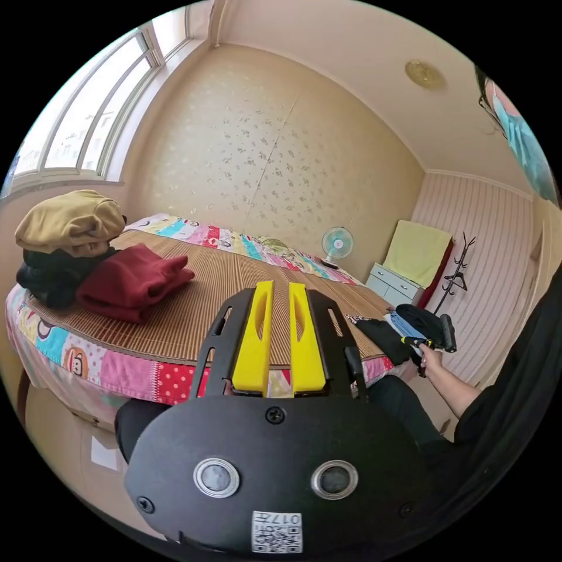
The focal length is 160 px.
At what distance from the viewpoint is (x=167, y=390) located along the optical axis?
252 millimetres

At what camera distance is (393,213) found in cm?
265.2

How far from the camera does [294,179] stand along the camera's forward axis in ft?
6.334

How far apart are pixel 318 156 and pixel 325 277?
5.768ft

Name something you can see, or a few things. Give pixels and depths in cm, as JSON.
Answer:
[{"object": "mat", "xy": [193, 304], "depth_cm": 52.1}]

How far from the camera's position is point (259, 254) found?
1528mm

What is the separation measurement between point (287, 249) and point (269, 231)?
45.0 cm

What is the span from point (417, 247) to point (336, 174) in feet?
6.294

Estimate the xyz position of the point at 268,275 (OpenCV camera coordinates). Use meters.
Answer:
(-0.096, -0.079, 1.063)

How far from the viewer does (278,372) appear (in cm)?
39.6

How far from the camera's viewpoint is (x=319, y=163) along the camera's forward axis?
1914 millimetres

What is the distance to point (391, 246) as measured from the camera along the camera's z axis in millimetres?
2824

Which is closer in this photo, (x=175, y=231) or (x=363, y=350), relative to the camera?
(x=363, y=350)

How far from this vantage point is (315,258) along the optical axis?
243.0 cm

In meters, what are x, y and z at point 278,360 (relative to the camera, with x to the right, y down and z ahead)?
(-0.013, 0.200, 0.426)

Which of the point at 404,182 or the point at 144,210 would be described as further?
the point at 404,182

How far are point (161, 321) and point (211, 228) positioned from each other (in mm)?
1695

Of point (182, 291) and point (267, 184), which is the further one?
point (267, 184)
